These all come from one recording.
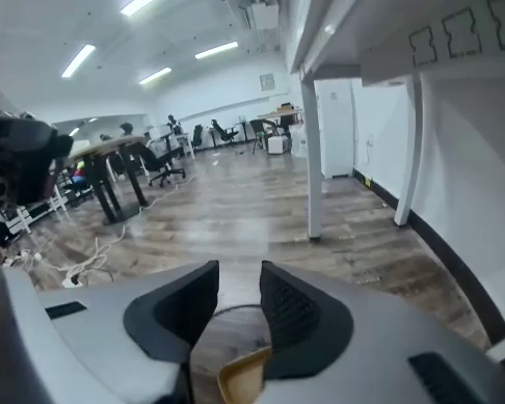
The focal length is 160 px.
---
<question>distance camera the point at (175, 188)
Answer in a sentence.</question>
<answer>The distance from the camera to the point at (175, 188) is 76.0 inches.</answer>
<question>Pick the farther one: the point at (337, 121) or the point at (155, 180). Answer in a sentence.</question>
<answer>For the point at (337, 121) versus the point at (155, 180), the deeper object is the point at (155, 180).</answer>
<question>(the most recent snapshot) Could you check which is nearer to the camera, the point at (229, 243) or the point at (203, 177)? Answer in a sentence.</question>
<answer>Of the point at (229, 243) and the point at (203, 177), the lower depth value goes to the point at (229, 243).</answer>
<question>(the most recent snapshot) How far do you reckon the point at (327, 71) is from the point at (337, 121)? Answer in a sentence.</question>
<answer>The 3D distance between the point at (327, 71) and the point at (337, 121) comes to 33.3 inches.</answer>
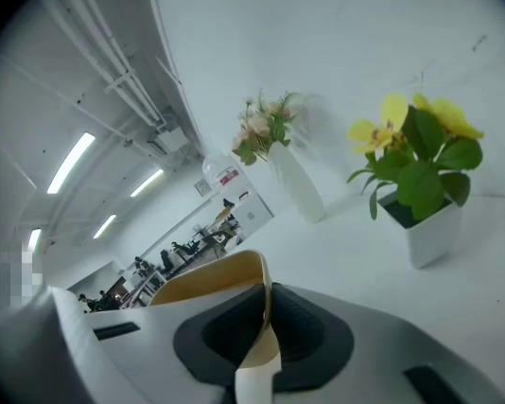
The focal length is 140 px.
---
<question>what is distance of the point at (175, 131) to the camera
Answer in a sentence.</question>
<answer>The range from the camera to the point at (175, 131) is 111.0 inches.</answer>
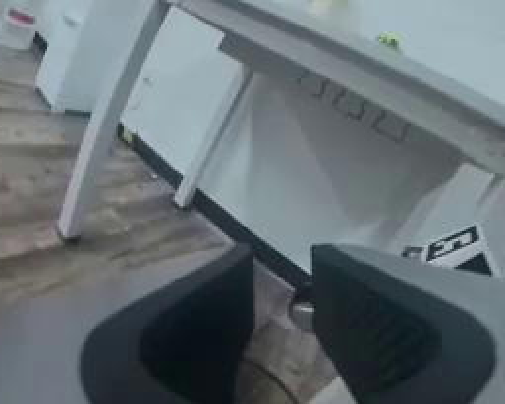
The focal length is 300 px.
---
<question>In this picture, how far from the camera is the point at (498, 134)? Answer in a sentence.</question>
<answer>The point at (498, 134) lies at roughly 12.1 inches from the camera.</answer>
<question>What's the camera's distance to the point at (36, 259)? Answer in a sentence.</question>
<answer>The point at (36, 259) has a depth from the camera of 27.7 inches.</answer>
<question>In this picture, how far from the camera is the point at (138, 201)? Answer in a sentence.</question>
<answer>As far as I can tell, the point at (138, 201) is 44.5 inches from the camera.</answer>
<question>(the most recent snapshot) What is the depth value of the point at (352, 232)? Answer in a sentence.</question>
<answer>Seen from the camera, the point at (352, 232) lies at a depth of 39.3 inches.</answer>
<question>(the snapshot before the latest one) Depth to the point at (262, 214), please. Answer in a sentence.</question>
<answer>In camera coordinates, the point at (262, 214) has a depth of 50.5 inches.</answer>
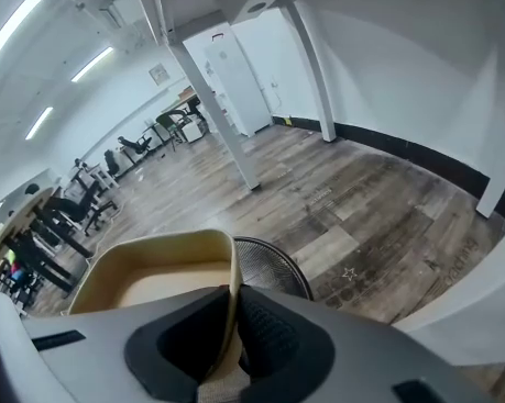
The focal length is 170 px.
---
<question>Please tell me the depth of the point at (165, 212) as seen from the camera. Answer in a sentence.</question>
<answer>The point at (165, 212) appears at a camera distance of 41.9 inches.</answer>
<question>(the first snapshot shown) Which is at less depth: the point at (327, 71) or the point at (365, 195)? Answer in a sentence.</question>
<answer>Of the point at (327, 71) and the point at (365, 195), the lower depth value goes to the point at (327, 71).</answer>
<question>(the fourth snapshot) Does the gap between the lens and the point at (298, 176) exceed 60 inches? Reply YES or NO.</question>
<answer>NO.</answer>
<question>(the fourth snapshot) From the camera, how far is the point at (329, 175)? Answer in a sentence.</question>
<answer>The z-distance from the camera to the point at (329, 175) is 25.4 inches.</answer>
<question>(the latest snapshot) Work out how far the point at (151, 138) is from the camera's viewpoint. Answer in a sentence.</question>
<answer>The estimated depth of the point at (151, 138) from the camera is 172.3 inches.</answer>
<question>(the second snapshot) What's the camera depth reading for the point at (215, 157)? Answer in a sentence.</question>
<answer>Looking through the camera, the point at (215, 157) is about 51.2 inches away.</answer>
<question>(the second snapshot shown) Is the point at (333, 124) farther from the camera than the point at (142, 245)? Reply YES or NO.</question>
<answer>NO.</answer>
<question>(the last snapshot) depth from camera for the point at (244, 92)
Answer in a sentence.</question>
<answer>The distance from the camera to the point at (244, 92) is 48.7 inches.</answer>
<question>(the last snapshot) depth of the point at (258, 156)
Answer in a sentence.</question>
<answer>Relative to the camera, the point at (258, 156) sits at a depth of 41.6 inches.</answer>
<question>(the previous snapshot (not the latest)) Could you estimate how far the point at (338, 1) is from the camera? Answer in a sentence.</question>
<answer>Along the camera's viewing axis, the point at (338, 1) is 33.1 inches out.</answer>
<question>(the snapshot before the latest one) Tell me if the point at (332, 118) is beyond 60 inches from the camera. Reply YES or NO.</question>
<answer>NO.</answer>
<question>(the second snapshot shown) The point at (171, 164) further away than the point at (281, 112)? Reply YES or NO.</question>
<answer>YES.</answer>
